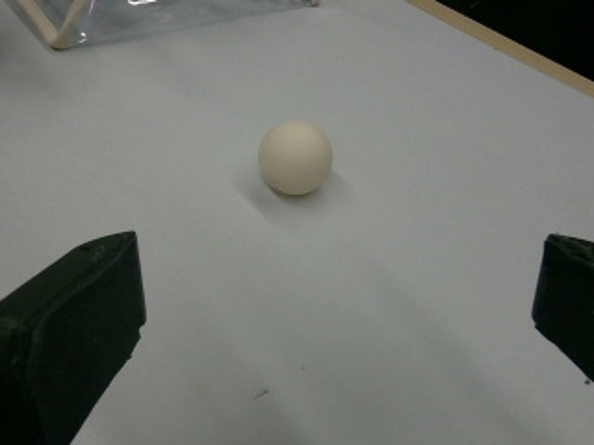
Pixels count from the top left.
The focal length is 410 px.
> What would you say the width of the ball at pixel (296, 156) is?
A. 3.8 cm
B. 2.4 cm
A.
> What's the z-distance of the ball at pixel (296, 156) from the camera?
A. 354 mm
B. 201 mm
B.
